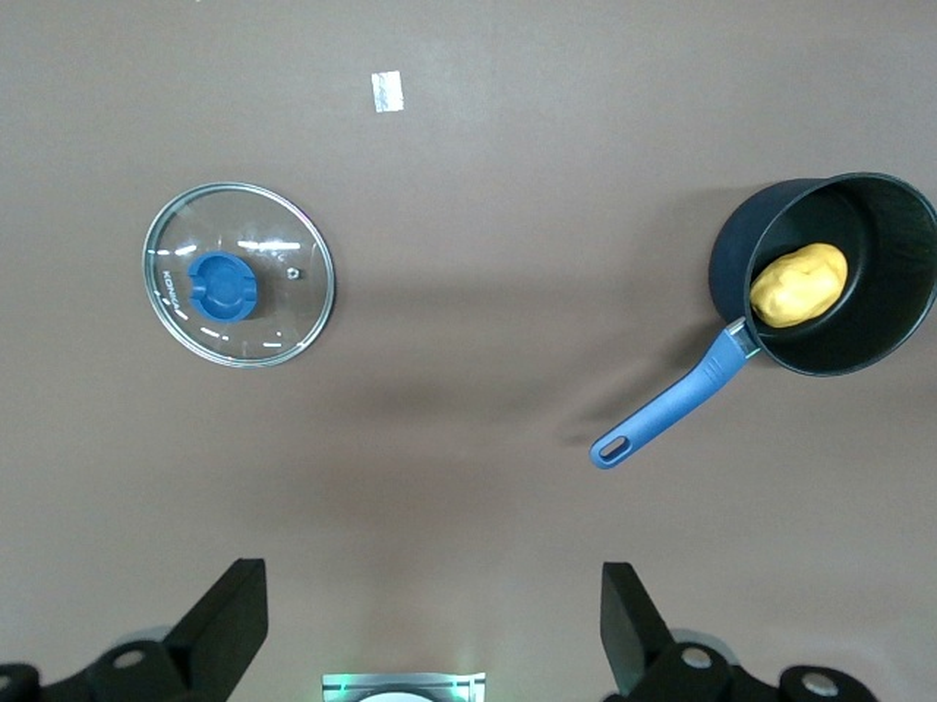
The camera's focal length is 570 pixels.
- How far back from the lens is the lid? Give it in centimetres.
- 53.1 cm.
